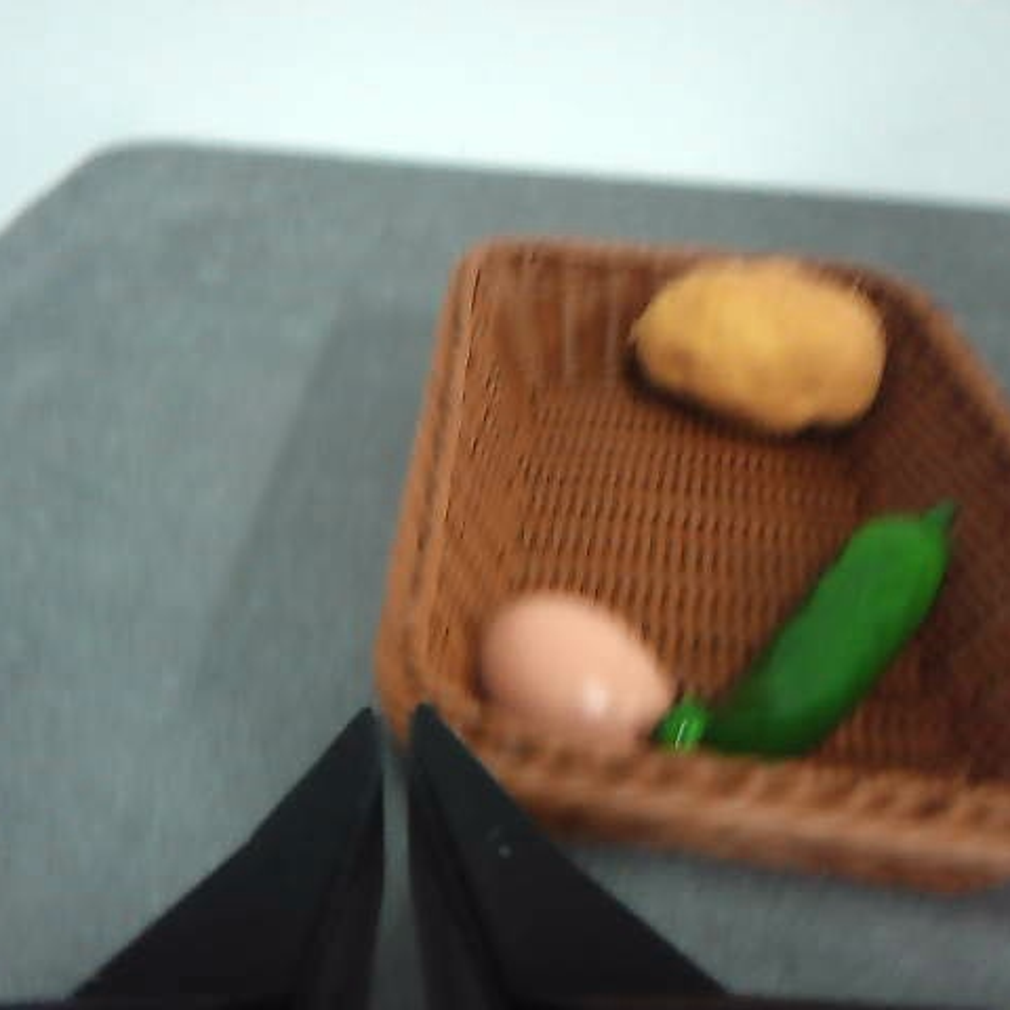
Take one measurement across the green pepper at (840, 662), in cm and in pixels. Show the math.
True span ≈ 2.8 cm
Edge pixels: (793, 613), (867, 690)
Apparent span = √((867 - 793)² + (690 - 613)²) = 107 px
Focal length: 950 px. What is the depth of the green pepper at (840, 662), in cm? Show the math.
Depth = focal length × true span / apparent span = 950 × 2.8 / 107 = 24.9 cm
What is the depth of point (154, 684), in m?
0.29
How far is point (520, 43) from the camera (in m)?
0.64
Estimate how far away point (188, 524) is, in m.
0.35
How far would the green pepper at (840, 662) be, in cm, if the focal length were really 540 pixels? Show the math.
Depth = focal length × true span / apparent span = 540 × 2.8 / 107 = 14.1 cm
